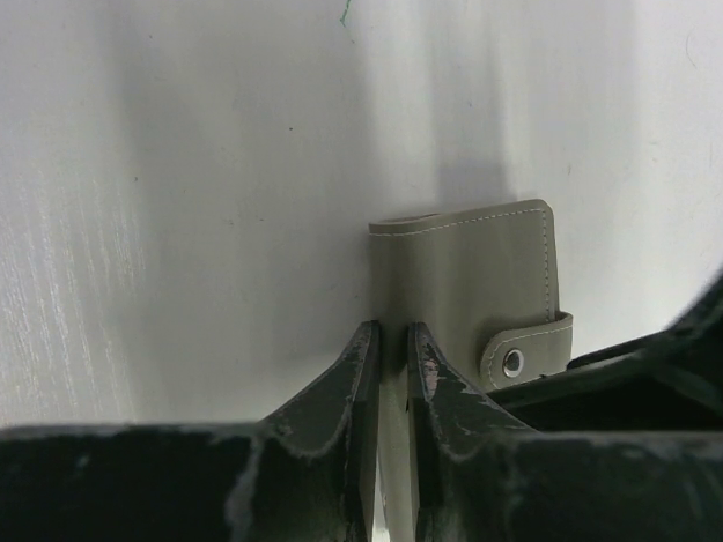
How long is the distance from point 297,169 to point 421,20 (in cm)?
5.9

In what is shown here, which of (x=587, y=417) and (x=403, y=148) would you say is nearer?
(x=587, y=417)

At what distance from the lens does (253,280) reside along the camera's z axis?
5.04 inches

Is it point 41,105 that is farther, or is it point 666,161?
point 666,161

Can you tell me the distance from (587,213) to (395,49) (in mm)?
102

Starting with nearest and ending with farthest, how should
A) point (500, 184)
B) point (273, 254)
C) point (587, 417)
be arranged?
point (587, 417) < point (273, 254) < point (500, 184)

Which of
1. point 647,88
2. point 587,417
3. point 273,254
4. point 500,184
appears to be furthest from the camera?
point 647,88

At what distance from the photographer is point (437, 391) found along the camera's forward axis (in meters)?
0.09

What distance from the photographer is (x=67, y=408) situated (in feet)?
0.36

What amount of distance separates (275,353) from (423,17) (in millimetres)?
104

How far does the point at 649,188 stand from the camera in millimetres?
209

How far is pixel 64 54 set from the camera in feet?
0.34

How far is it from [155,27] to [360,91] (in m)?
0.05

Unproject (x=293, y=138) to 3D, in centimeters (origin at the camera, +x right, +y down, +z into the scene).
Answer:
(-1.7, -3.4, 12.8)

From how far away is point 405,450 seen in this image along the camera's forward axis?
13.9 cm

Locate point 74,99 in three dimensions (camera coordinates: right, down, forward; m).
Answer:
(-0.058, -0.035, 0.105)

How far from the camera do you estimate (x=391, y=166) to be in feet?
0.47

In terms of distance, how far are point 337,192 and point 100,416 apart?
0.254 feet

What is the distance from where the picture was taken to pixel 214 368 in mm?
125

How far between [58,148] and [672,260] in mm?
241

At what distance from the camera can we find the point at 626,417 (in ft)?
0.30

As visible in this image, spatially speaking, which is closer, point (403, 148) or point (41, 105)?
point (41, 105)

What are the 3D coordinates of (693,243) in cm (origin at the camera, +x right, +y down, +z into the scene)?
(16.4, -1.4, 23.3)
